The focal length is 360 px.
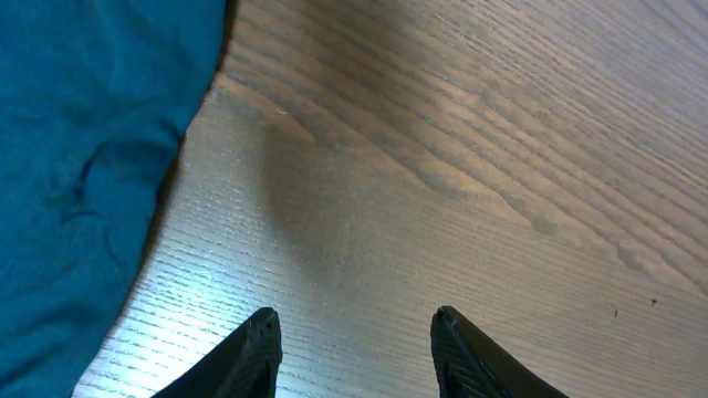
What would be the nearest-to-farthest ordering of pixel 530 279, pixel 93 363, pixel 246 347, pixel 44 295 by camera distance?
pixel 246 347
pixel 44 295
pixel 93 363
pixel 530 279

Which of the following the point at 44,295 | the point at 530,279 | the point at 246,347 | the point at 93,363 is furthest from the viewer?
the point at 530,279

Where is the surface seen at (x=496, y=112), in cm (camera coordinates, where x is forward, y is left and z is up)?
(24.2, -9.4, 5.9)

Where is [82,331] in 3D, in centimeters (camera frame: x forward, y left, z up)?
(16.0, 12.4, -5.9)

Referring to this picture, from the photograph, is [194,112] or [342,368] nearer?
[194,112]

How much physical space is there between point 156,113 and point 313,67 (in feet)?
0.290

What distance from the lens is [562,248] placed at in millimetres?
257

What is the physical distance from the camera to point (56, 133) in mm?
153

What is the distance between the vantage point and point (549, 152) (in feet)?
0.830

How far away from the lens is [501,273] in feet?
0.800

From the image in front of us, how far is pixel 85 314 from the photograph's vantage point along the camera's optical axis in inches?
6.34

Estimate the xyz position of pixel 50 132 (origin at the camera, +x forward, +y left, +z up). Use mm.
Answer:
(152, 132, 29)

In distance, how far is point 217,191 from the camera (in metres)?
0.198

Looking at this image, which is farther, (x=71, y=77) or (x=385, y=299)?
(x=385, y=299)

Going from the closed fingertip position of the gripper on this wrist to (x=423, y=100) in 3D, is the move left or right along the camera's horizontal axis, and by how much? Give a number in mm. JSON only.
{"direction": "right", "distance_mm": 43}

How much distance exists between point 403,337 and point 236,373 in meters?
0.179

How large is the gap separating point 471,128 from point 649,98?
0.160 metres

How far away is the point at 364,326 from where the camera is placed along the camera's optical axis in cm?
21.9

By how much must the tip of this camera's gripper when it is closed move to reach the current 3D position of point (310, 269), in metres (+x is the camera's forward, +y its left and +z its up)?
(0.116, 0.026, -0.007)

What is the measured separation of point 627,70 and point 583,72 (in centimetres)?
4.2

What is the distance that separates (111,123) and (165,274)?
81 mm

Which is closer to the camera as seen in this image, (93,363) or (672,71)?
(93,363)

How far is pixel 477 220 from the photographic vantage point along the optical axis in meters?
0.239

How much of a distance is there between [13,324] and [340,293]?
5.93 inches

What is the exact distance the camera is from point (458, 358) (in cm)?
7.4

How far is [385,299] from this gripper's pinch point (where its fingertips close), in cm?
13.2

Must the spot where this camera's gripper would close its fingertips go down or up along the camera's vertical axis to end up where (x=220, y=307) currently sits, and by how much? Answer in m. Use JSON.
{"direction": "down", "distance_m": 0.026}
